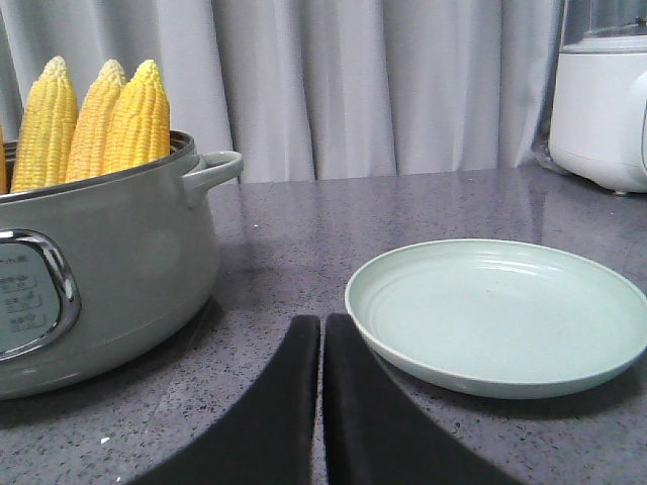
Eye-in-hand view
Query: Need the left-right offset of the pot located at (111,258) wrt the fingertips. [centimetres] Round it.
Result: Left 12 cm
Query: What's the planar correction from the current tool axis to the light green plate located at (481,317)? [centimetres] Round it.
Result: Right 12 cm and down 12 cm
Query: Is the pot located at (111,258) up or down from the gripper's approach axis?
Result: Down
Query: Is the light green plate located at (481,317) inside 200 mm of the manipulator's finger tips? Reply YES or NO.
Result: NO
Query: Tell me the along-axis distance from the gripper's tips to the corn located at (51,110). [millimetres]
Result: 338 mm
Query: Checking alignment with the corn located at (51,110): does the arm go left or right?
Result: Left
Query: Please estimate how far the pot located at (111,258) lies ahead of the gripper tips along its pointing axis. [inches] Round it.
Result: 7 in
